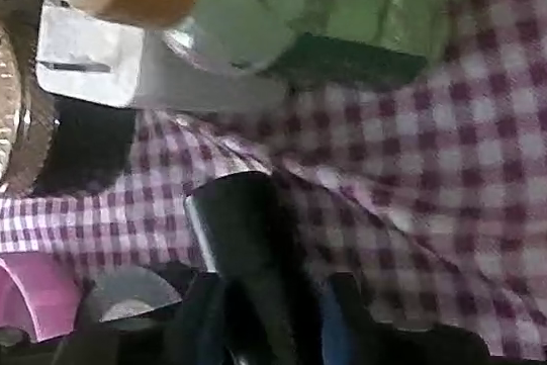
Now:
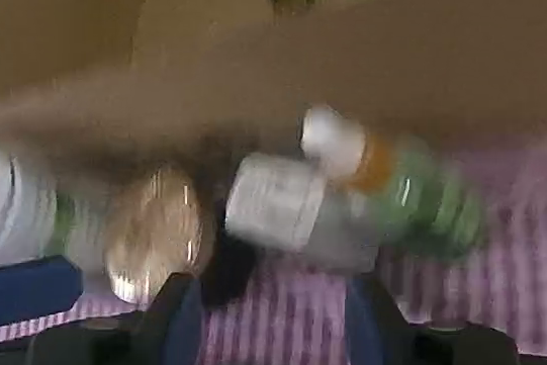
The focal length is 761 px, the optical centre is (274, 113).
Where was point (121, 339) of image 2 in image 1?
on the gripper
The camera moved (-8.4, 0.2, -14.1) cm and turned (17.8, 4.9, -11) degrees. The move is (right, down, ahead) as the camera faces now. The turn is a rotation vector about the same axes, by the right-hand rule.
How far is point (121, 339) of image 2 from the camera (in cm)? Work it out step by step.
Same point in image 1: it moves with the camera, so can't triangulate
Depth by eye ≈ 9.6 cm
